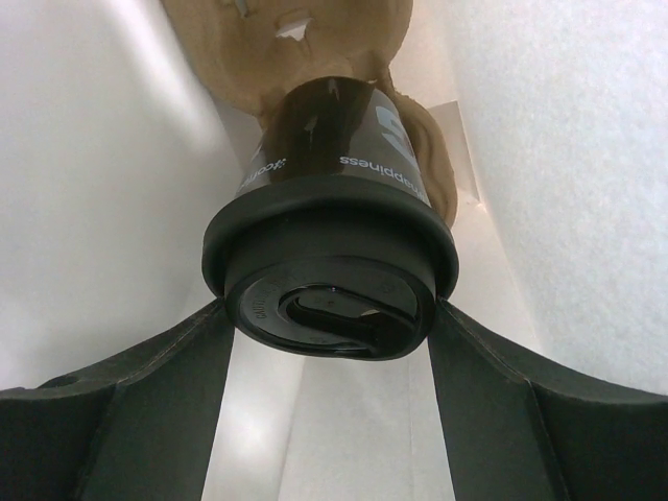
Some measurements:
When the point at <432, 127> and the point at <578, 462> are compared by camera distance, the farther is the point at <432, 127>.
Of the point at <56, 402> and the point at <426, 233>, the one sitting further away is the point at <426, 233>.
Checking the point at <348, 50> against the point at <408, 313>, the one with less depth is the point at <408, 313>.
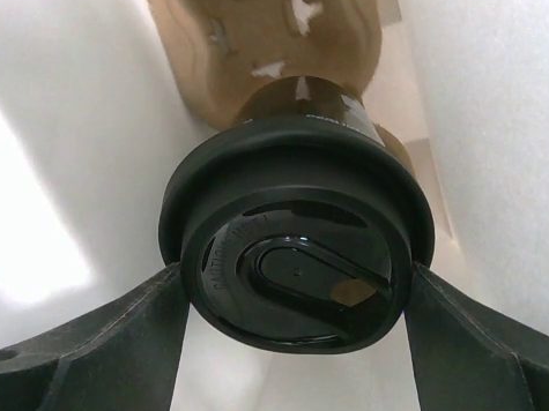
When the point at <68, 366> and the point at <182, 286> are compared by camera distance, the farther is the point at <182, 286>.
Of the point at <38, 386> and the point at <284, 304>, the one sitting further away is the point at <284, 304>.
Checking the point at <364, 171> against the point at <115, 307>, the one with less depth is the point at <115, 307>.
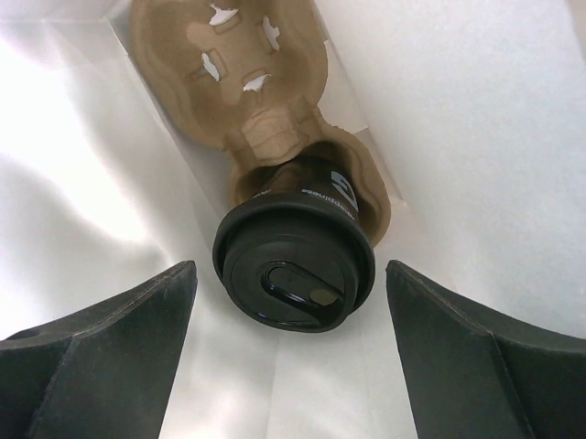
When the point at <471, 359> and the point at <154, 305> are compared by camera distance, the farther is the point at <154, 305>.
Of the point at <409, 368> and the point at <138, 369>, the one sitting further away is the point at <409, 368>.
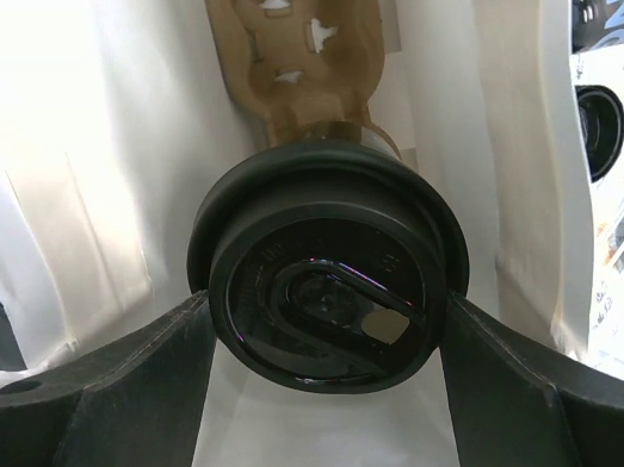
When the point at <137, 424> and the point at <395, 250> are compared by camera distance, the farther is the point at <395, 250>.
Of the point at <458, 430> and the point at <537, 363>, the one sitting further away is the point at <458, 430>.
